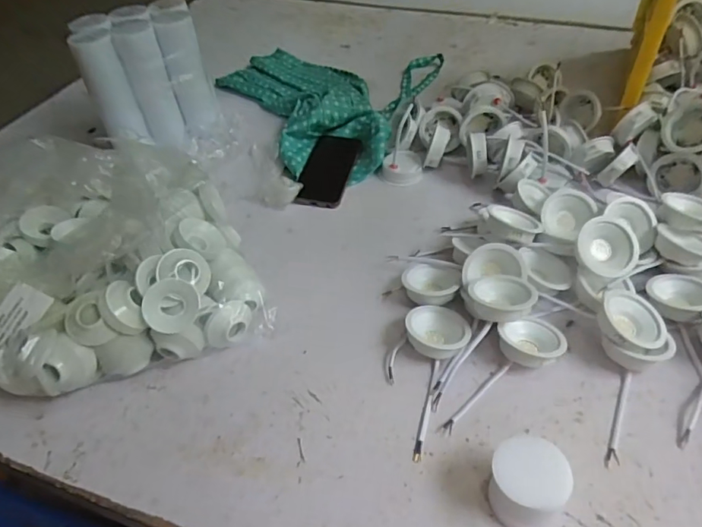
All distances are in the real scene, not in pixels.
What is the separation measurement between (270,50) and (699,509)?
1.066 metres

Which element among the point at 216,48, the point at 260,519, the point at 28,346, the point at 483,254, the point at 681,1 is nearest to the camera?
the point at 260,519

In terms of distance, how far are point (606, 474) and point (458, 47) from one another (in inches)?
36.94

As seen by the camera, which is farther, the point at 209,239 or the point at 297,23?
the point at 297,23

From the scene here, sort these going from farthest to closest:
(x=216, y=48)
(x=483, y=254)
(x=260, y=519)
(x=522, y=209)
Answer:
(x=216, y=48) → (x=522, y=209) → (x=483, y=254) → (x=260, y=519)

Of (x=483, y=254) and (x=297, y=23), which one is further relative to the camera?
(x=297, y=23)

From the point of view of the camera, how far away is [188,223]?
1.942ft

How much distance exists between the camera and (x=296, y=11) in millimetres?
1240

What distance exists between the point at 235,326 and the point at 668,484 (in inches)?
18.09

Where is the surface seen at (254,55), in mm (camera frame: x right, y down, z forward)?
(-205, -439, 1070)

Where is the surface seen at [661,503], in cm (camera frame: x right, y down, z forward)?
(27.5, 21.3, 43.1)

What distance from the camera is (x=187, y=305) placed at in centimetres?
54.8

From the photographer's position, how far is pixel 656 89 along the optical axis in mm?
767

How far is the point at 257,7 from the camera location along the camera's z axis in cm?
128.4

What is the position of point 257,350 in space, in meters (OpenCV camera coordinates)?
(-0.107, 0.100, 0.572)

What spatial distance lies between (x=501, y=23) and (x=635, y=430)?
0.991 metres

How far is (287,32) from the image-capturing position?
1.148 meters

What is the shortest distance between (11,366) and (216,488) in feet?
0.798

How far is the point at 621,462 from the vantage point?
45.8 centimetres

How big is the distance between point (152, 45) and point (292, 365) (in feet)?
1.823

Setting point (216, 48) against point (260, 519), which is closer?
point (260, 519)

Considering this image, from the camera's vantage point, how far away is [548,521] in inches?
16.89

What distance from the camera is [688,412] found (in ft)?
1.590
